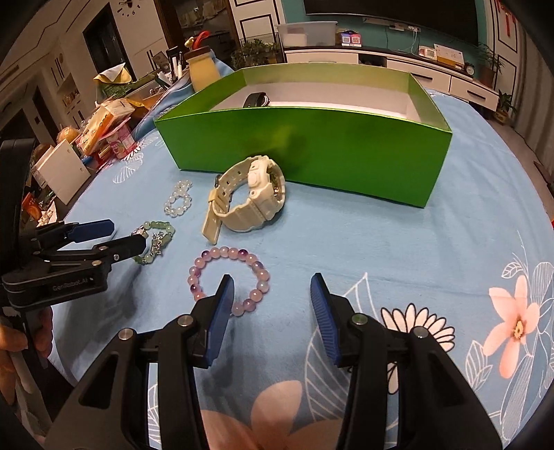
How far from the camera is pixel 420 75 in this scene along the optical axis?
1090 millimetres

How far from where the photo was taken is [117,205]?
23.5 cm

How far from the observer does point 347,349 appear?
0.213ft

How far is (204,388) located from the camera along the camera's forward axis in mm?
99

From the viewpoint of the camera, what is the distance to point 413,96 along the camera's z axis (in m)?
0.19

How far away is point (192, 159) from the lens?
0.719 feet

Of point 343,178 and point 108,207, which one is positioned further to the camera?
point 108,207

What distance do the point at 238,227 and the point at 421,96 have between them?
0.23 meters

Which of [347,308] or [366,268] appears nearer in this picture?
[347,308]

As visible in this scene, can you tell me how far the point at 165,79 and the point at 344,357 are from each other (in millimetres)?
631

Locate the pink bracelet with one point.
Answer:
[256, 295]

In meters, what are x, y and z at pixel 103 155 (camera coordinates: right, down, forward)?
(-0.412, -0.170, 0.373)

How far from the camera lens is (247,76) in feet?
0.99

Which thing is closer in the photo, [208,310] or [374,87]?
[208,310]

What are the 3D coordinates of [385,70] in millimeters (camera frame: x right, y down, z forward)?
(157, -219, 210)

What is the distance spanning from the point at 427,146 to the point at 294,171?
111mm

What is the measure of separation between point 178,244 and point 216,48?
386.6 cm

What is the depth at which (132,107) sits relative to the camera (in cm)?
34.9
